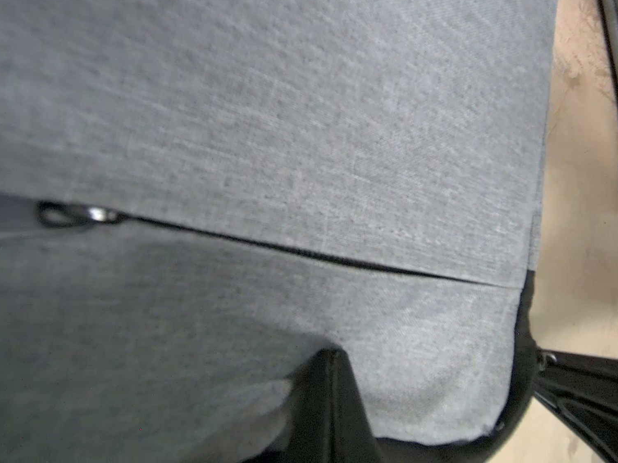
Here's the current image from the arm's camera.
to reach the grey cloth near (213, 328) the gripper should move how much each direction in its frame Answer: left 35 mm, up 26 mm, back 8 mm
